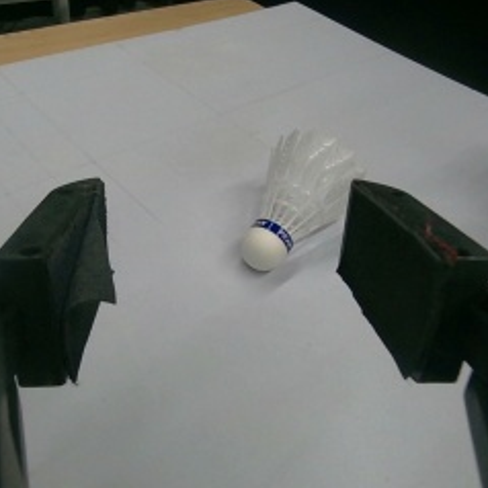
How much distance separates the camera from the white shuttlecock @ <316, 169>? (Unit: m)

0.24 m.

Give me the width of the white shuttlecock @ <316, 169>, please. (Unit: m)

0.04 m.

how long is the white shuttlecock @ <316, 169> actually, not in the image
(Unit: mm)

83 mm.

